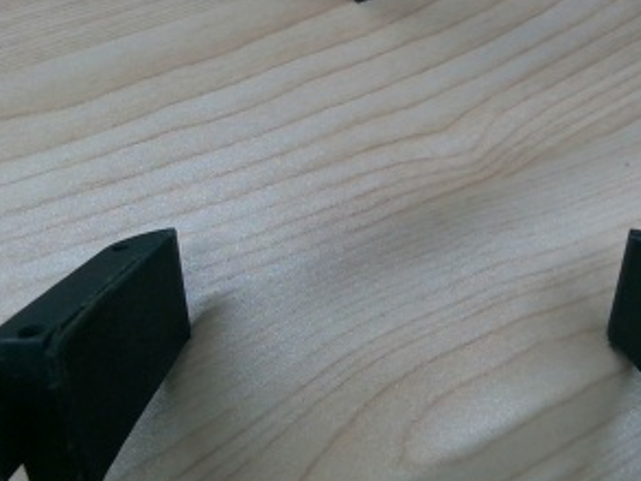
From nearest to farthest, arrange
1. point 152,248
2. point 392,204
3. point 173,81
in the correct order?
point 152,248 → point 392,204 → point 173,81

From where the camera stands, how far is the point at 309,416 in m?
0.090

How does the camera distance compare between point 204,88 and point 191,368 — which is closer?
point 191,368

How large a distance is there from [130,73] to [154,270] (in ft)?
0.251

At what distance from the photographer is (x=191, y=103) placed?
12.6 centimetres

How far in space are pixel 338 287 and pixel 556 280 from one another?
0.155ft

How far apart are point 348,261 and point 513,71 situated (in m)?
0.071

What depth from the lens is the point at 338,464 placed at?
0.282ft

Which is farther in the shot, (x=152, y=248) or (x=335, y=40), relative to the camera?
(x=335, y=40)

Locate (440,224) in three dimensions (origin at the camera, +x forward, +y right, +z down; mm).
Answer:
(106, 27, -4)

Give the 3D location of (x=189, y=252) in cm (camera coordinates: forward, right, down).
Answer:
(10.7, -2.9, 0.3)

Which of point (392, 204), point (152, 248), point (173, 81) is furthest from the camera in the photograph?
point (173, 81)

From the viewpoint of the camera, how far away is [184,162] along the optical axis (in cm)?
11.8

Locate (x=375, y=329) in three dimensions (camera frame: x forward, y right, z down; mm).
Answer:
(96, 11, 18)

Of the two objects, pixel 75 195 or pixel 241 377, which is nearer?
pixel 241 377

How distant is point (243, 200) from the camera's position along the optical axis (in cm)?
11.2

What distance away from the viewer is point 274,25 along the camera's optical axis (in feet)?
0.450

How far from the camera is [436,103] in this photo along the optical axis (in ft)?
0.397

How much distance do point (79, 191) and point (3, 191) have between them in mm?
18

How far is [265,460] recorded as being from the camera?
87 millimetres

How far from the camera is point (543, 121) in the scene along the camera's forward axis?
0.117m
